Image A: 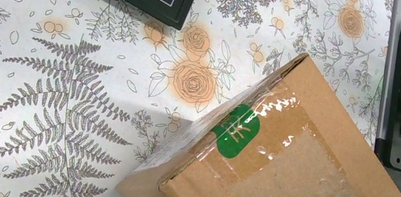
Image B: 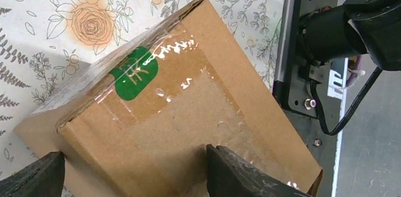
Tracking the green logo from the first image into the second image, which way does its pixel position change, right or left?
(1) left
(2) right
(1) left
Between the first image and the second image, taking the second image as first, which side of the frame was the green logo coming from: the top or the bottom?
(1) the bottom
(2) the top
(2) the top
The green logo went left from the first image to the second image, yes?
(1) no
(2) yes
(2) yes
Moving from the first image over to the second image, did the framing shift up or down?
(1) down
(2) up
(1) down
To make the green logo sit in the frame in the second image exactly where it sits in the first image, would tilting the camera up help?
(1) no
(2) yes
(2) yes
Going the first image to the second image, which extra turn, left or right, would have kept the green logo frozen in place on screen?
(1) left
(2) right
(1) left
